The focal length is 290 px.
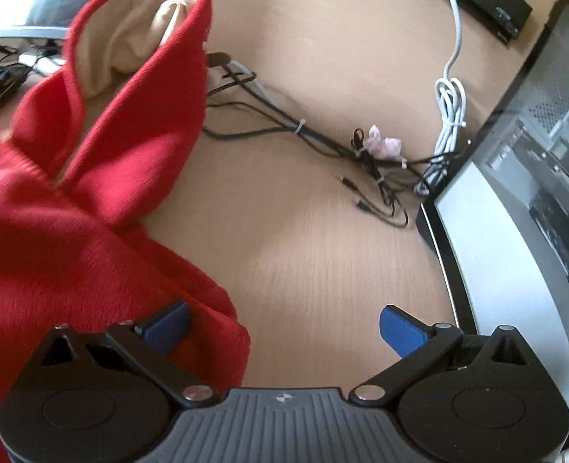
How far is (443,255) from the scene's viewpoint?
0.293m

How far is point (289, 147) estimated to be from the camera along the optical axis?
36.0 cm

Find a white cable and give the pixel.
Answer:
(450, 103)

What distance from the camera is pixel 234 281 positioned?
0.210 metres

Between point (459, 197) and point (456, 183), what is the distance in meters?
0.023

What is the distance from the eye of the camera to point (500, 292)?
0.204 m

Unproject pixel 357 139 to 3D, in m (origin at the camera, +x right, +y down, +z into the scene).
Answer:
(0.095, -0.119, 0.367)

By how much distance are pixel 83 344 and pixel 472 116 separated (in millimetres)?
446

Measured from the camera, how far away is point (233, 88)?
1.182ft

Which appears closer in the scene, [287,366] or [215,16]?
[287,366]

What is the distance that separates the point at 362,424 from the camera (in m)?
0.047

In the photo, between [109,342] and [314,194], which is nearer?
[109,342]

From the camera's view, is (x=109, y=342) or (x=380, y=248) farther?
(x=380, y=248)

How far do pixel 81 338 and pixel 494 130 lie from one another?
15.35 inches

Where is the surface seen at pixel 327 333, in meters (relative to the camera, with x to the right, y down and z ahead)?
(0.031, 0.073, 0.206)

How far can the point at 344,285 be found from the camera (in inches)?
9.65

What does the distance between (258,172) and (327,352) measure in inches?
7.50

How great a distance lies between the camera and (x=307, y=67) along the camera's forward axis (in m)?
0.343
